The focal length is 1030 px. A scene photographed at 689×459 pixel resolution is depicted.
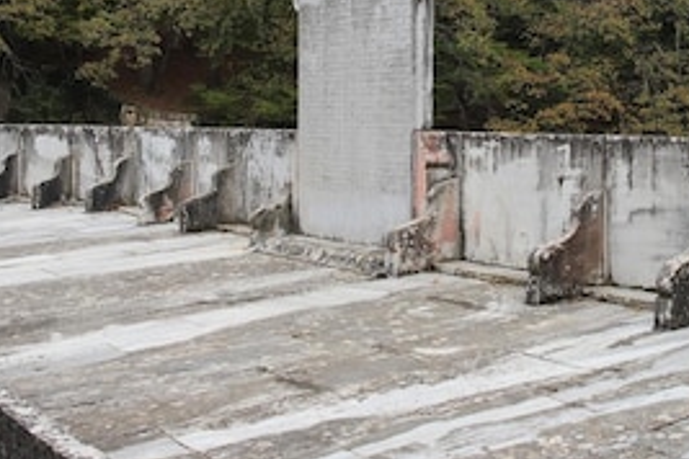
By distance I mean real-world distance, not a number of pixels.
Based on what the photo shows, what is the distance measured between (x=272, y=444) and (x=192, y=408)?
76cm

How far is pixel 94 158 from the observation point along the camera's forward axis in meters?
15.1

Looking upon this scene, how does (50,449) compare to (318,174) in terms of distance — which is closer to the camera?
(50,449)

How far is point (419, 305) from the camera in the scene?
7.65 meters

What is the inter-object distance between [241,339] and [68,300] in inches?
82.8

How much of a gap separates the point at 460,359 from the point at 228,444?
180 cm

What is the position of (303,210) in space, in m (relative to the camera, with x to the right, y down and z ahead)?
(-0.42, -0.21, 10.59)

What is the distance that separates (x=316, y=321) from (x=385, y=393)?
1887mm

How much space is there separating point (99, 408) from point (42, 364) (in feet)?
3.60

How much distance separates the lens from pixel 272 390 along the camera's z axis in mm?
5564

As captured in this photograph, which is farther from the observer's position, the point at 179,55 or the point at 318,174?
the point at 179,55

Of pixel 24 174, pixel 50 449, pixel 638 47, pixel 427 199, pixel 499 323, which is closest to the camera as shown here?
pixel 50 449

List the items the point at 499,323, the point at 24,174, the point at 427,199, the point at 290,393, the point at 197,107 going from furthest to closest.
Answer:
the point at 197,107 > the point at 24,174 > the point at 427,199 > the point at 499,323 > the point at 290,393

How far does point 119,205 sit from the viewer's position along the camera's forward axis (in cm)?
1418

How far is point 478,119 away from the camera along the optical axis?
85.5ft

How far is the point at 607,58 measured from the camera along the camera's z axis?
24135 millimetres

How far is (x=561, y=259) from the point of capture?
7458 mm

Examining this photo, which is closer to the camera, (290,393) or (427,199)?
(290,393)

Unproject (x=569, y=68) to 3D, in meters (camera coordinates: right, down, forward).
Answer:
(5.29, -3.80, 23.79)

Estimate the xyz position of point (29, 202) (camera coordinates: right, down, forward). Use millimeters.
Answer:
(-4748, -430, 15670)

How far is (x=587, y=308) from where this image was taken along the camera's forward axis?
23.8 feet

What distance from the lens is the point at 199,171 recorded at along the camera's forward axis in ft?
42.2

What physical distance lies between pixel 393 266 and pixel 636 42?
1694 centimetres
